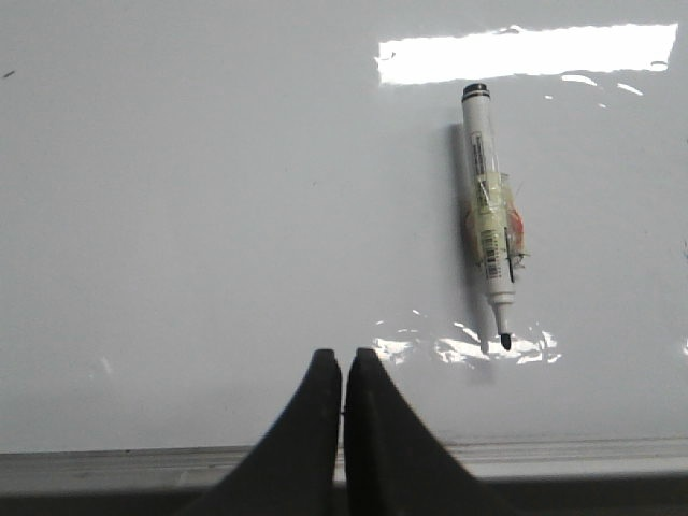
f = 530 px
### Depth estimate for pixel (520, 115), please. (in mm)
303 mm

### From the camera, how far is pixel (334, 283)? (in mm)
278 mm

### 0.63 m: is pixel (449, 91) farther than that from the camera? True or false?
false

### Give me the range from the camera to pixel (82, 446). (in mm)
255 mm

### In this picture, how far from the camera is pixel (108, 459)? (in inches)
10.0 in

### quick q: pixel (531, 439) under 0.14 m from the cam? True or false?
false

